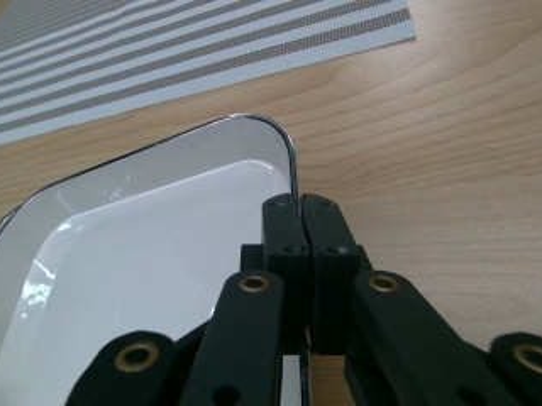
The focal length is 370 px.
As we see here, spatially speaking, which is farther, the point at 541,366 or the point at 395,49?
the point at 395,49

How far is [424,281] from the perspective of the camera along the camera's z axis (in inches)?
4.96

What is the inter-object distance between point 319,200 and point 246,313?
0.156ft

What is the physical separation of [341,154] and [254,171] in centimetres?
4.0

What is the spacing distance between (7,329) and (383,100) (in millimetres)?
207

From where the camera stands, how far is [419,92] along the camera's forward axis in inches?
6.70

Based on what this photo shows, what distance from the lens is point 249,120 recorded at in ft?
0.517

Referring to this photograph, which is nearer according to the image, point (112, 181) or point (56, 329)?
point (56, 329)

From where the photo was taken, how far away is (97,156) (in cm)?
22.6

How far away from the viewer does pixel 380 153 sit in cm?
16.0

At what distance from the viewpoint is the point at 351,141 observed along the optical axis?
0.168 m

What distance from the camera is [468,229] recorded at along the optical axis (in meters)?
0.131

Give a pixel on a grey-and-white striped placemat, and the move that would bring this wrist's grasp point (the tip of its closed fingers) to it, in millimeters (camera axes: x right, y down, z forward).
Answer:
(163, 58), offset (-85, -111, 150)

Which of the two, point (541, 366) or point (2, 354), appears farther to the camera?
point (2, 354)

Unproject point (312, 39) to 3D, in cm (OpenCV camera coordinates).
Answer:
(2.4, -9.6, 21.6)

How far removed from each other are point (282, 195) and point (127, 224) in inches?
4.08

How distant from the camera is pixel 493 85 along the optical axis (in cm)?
15.8

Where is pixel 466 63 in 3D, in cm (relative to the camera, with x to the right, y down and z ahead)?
(9.0, -6.5, 17.0)
